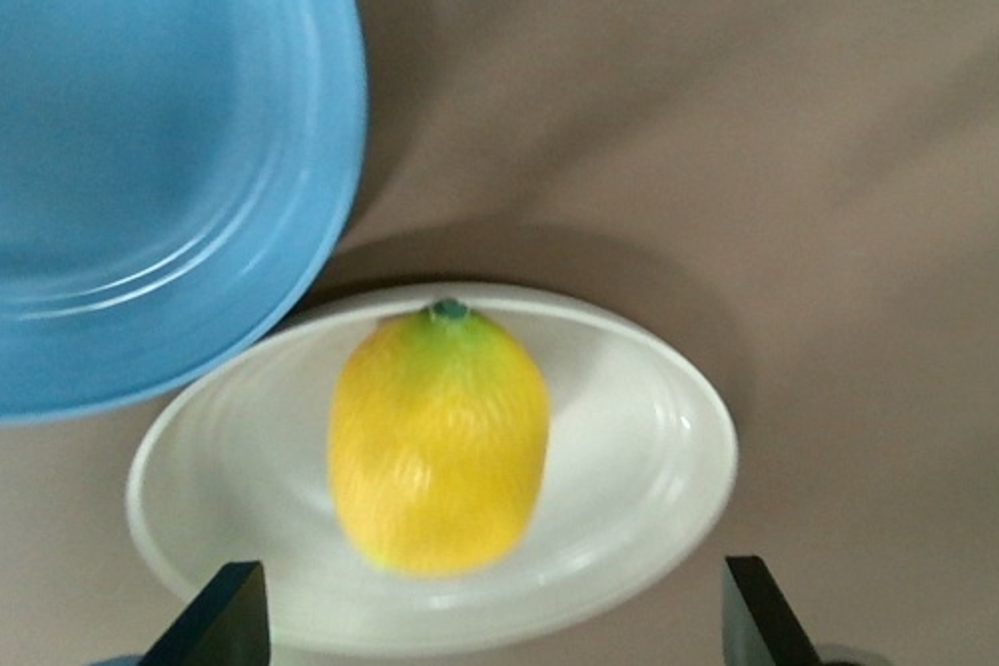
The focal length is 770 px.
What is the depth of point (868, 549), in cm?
37.4
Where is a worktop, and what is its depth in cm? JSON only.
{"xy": [866, 106], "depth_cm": 21.5}
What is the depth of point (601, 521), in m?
0.311
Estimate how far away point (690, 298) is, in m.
0.254
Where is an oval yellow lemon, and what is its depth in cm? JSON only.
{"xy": [441, 437], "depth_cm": 20.5}
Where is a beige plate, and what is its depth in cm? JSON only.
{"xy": [643, 463], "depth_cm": 28.9}
